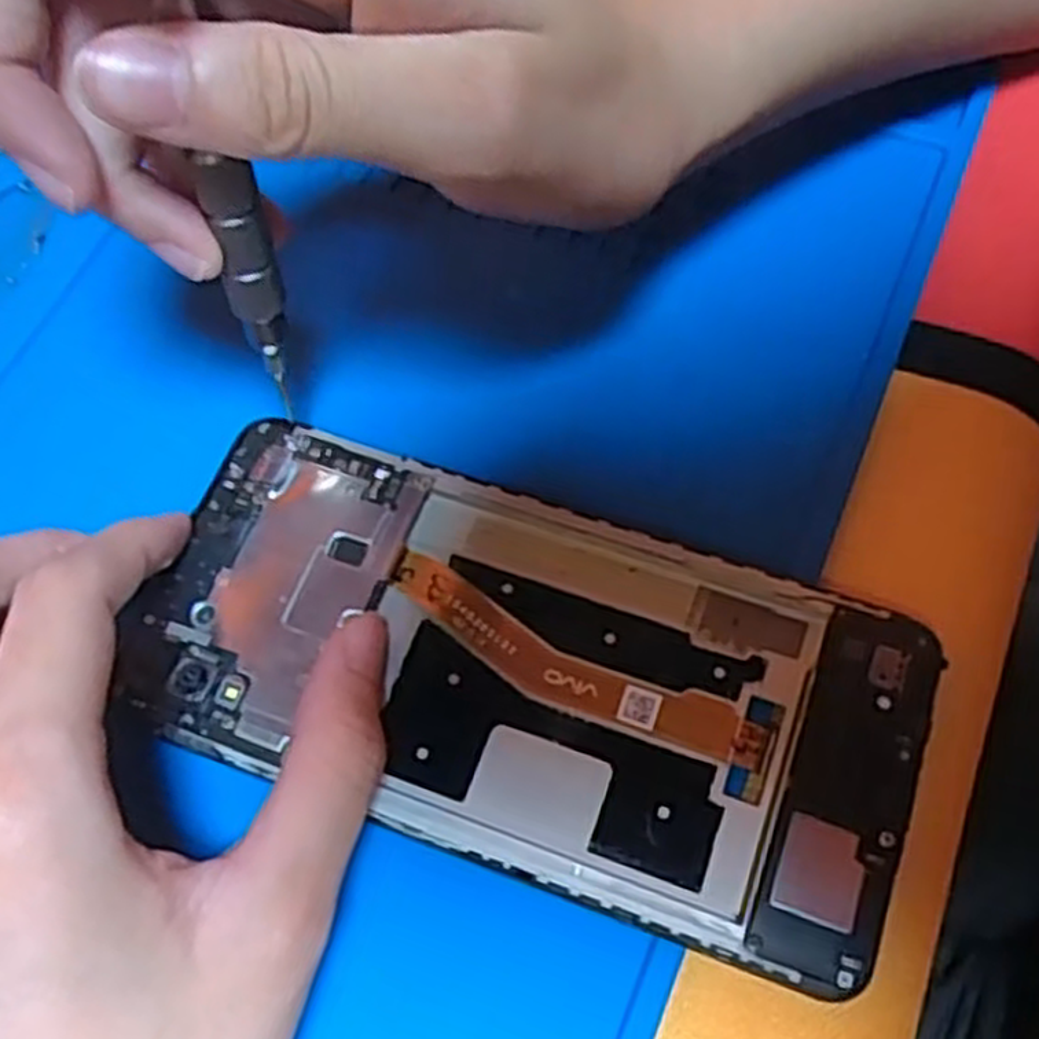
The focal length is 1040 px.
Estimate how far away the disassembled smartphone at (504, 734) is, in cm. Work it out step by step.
Edges: (136, 592), (892, 891)
Physical size parallel to the image plane ≈ 15.7 cm
Size in the image = √((892 - 136)² + (891 - 592)²) = 813 px
Distance = focal length × physical size / size in the image = 1040 × 15.7 / 813 = 20.1 cm
